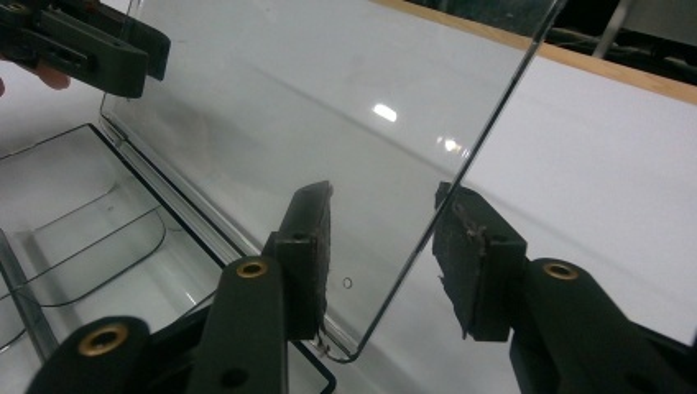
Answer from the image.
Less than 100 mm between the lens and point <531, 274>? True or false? True
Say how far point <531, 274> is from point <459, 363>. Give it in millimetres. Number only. 92
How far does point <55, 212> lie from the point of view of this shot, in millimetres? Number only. 200
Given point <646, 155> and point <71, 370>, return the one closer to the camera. point <71, 370>
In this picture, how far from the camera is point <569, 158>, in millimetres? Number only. 234
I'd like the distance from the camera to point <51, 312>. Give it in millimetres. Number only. 157
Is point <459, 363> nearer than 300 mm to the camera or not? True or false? True
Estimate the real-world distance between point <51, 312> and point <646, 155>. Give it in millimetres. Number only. 349
